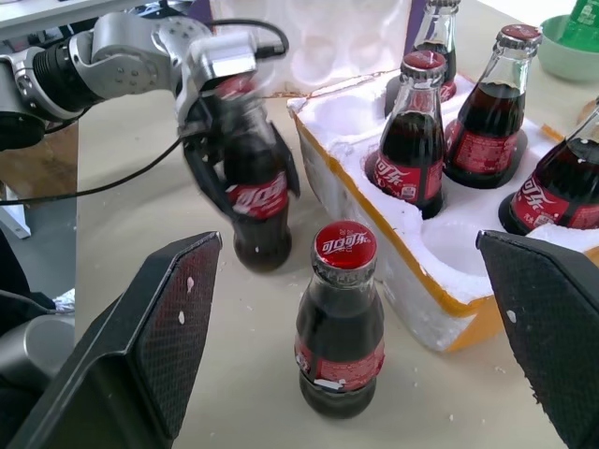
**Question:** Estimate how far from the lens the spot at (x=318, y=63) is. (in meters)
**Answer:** roughly 0.510 meters

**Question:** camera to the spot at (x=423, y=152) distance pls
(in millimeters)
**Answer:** roughly 266 millimeters

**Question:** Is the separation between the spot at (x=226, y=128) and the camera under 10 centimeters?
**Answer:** nope

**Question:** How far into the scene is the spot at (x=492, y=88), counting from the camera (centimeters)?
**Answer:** roughly 26.8 centimeters

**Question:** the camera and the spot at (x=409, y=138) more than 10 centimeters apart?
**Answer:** yep

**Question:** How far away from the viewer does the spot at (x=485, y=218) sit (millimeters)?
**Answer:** roughly 293 millimeters

